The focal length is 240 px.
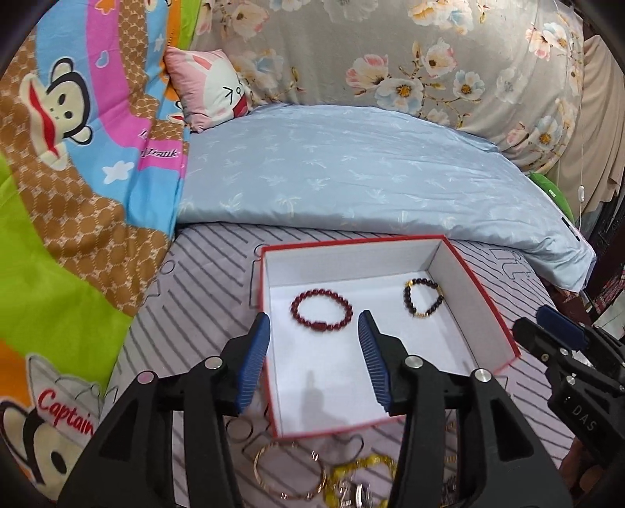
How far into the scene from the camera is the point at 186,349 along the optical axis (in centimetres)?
21.5

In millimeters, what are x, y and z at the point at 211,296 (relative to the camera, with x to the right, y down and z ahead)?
(-122, 51, 269)

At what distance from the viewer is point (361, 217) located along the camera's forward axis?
13.84 inches

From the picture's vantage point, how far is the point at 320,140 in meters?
0.594

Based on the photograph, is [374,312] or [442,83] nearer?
[374,312]

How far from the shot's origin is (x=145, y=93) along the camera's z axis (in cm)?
41.4

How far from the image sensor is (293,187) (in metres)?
0.395

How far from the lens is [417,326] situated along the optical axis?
25.2 centimetres

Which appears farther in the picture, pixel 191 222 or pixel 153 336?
pixel 191 222

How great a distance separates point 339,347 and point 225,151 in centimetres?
50.6

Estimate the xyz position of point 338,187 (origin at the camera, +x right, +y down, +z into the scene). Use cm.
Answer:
(4.5, -11.5, 40.5)

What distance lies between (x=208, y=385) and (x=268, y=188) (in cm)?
36.3

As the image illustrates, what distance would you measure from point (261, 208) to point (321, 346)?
0.219m

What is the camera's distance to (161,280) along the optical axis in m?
0.279

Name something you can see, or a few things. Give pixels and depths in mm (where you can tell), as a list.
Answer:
- red bead bracelet (321, 311)
- red box (484, 297): 211 mm
- yellow bracelet (363, 469)

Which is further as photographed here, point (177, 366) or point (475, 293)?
point (475, 293)

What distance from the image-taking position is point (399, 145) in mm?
649

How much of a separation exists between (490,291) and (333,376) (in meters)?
0.269
